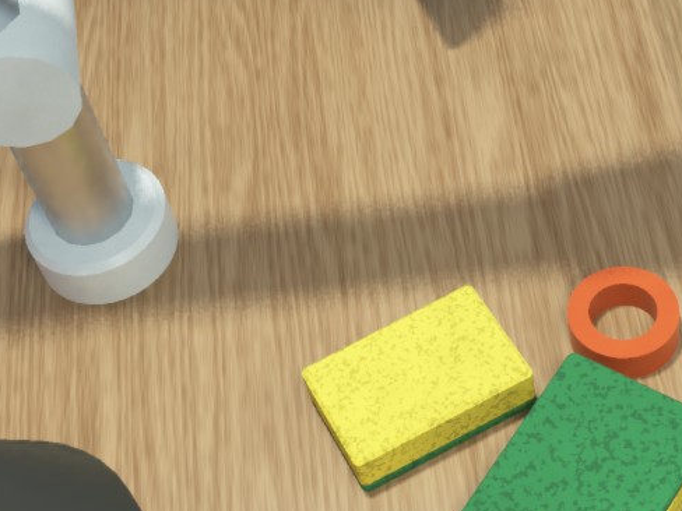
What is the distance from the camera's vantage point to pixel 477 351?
2.336 ft

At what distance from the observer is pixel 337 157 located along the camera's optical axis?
835mm

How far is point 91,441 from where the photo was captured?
0.753 m

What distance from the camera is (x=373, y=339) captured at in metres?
0.725

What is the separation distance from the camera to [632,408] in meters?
0.681

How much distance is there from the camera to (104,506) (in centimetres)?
44.6

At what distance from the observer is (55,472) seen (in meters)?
0.437

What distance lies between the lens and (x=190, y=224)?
82.5cm

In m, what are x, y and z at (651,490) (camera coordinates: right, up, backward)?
(0.133, -0.101, -0.656)

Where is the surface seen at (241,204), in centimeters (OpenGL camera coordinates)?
(-5.5, 2.8, -82.7)

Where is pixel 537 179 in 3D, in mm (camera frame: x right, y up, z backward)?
(104, 40, -802)

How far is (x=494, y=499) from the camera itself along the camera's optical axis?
2.186 feet
